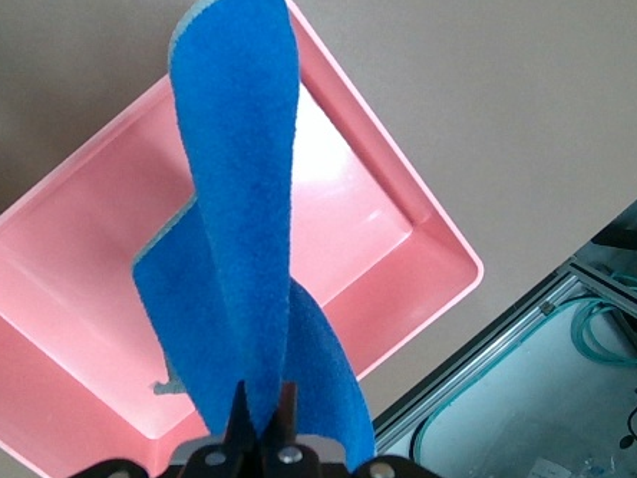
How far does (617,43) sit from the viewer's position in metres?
0.467

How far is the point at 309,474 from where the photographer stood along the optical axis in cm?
11.3

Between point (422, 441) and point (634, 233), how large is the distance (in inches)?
28.99

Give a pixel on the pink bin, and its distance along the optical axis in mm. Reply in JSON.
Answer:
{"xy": [58, 290], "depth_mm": 431}

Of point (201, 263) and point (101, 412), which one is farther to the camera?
point (101, 412)

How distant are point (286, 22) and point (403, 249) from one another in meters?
0.328

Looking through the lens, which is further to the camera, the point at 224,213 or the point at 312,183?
the point at 312,183

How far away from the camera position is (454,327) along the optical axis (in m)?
0.527

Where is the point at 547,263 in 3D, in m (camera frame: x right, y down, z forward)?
(0.213, 0.022, 0.524)

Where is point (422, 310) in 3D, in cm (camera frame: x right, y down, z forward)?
(7.5, 5.2, 40.9)

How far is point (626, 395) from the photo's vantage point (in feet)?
4.992

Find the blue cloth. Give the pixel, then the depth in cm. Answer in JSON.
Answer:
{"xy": [246, 204], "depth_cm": 14.3}

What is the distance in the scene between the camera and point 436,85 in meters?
0.445

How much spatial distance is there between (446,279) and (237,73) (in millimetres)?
297

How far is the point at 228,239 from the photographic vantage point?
14.3cm

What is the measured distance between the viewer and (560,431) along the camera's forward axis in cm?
151.9

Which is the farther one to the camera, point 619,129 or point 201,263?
point 619,129

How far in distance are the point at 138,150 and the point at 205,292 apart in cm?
26.1

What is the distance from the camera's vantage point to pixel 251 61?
6.11 inches
